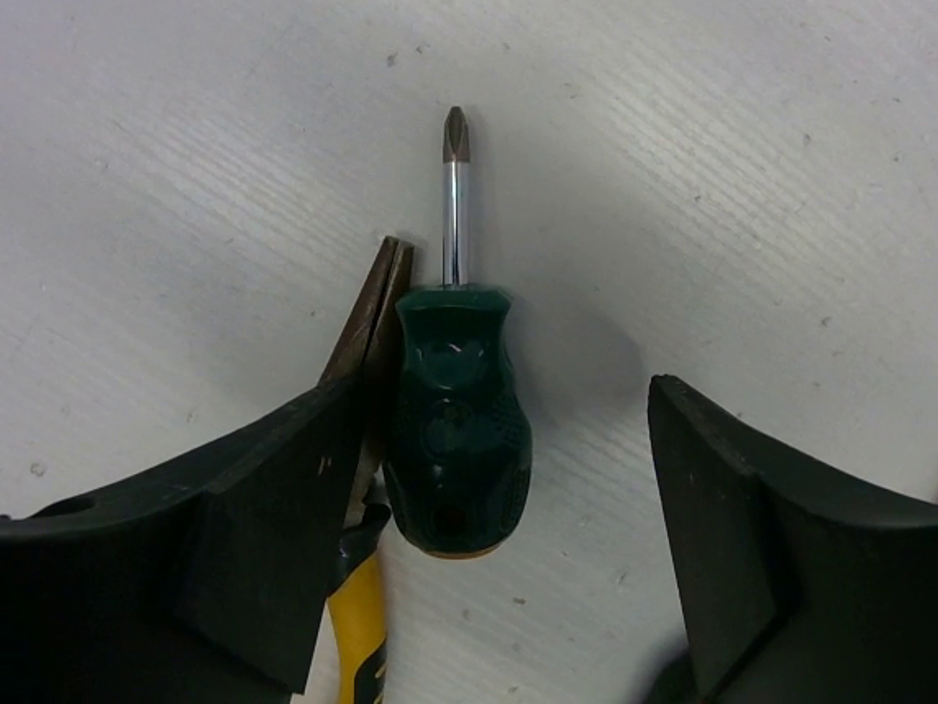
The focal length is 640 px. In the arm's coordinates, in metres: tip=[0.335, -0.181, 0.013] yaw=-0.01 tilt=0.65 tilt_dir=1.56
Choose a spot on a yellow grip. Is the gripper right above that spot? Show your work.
Yellow grip: pixel (363, 639)
Going straight down, the gripper lands at: (503, 389)
Error right in the picture ≈ -0.037 m
Error up in the picture ≈ -0.068 m
Picture right, in the arm's axes = (cos(yaw), sin(yaw)) = (cos(-0.01), sin(-0.01)) = (1.000, -0.010)
Picture up, in the arm's axes = (-sin(yaw), cos(yaw)) = (0.010, 1.000)
Move = error right × picture right + error up × picture up = -0.037 × (1.000, -0.010) + (-0.068) × (0.010, 1.000) = (-0.038, -0.068) m
New position = tip + move = (0.335, -0.181) + (-0.038, -0.068) = (0.297, -0.249) m
Distance to move = √((-0.038)² + (-0.068)²) = 0.078 m
Lined up (within 0.02 m)? 0.078 ≥ 0.02, so no
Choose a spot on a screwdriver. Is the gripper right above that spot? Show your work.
Screwdriver: pixel (456, 427)
Going straight down, the gripper lands at: (503, 389)
Error right in the picture ≈ -0.009 m
Error up in the picture ≈ -0.002 m
Picture right, in the arm's axes = (cos(yaw), sin(yaw)) = (cos(-0.01), sin(-0.01)) = (1.000, -0.010)
Picture up, in the arm's axes = (-sin(yaw), cos(yaw)) = (0.010, 1.000)
Move = error right × picture right + error up × picture up = -0.009 × (1.000, -0.010) + (-0.002) × (0.010, 1.000) = (-0.009, -0.002) m
New position = tip + move = (0.335, -0.181) + (-0.009, -0.002) = (0.326, -0.183) m
Distance to move = √((-0.009)² + (-0.002)²) = 0.009 m
Lined up (within 0.02 m)? 0.009 < 0.02, so yes
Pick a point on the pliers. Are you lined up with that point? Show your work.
Pliers: pixel (369, 319)
Going straight down, the gripper lands at: (503, 389)
Error right in the picture ≈ -0.030 m
Error up in the picture ≈ 0.017 m
Picture right, in the arm's axes = (cos(yaw), sin(yaw)) = (cos(-0.01), sin(-0.01)) = (1.000, -0.010)
Picture up, in the arm's axes = (-sin(yaw), cos(yaw)) = (0.010, 1.000)
Move = error right × picture right + error up × picture up = -0.030 × (1.000, -0.010) + 0.017 × (0.010, 1.000) = (-0.030, 0.017) m
New position = tip + move = (0.335, -0.181) + (-0.030, 0.017) = (0.305, -0.164) m
Distance to move = √((-0.030)² + 0.017²) = 0.034 m
Lined up (within 0.02 m)? 0.034 ≥ 0.02, so no
